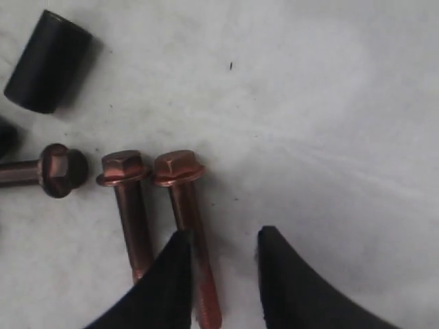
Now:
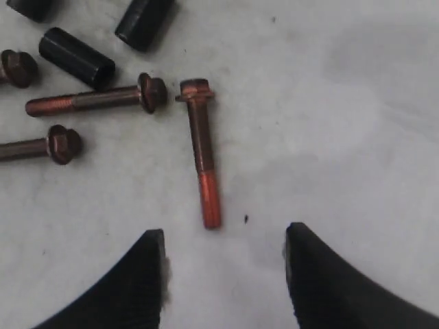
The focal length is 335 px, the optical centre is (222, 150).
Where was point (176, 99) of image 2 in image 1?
[98, 179]
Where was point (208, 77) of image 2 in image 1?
[144, 143]
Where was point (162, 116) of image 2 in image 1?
[85, 191]
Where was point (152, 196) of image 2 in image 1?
[79, 288]
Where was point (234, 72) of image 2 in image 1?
[178, 135]
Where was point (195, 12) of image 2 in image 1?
[122, 52]
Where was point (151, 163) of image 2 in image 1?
[75, 250]
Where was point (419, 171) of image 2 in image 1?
out of view
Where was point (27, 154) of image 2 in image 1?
out of view
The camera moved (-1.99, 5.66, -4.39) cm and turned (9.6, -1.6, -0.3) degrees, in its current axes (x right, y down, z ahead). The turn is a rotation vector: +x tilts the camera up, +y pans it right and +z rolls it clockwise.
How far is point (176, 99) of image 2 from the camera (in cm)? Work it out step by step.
Match in image 1: (98, 179)
Lens distortion: small
Without the rotation = (98, 179) rotated by (-9.6, 1.6, 0.3) degrees = (105, 236)
Parallax in y = 236 - 99 = 137 px
Pixels from centre = 236 - 150 = 86 px
Depth = (focal length * move down - pixels from centre * move ahead) / parallax = (335 * 5.66 - 86 * (-4.39)) / 137 = (1896.1 - (-377.54)) / 137 = 2273.64 / 137 = 16.6 cm
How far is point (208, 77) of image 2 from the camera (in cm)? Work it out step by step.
Match in image 1: (144, 143)
Lens distortion: small
Without the rotation = (144, 143) rotated by (-9.6, 1.6, 0.3) degrees = (153, 199)
Parallax in y = 199 - 77 = 122 px
Pixels from centre = 199 - 150 = 49 px
Depth = (focal length * move down - pixels from centre * move ahead) / parallax = (335 * 5.66 - 49 * (-4.39)) / 122 = (1896.1 - (-215.11)) / 122 = 2111.21 / 122 = 17.3 cm
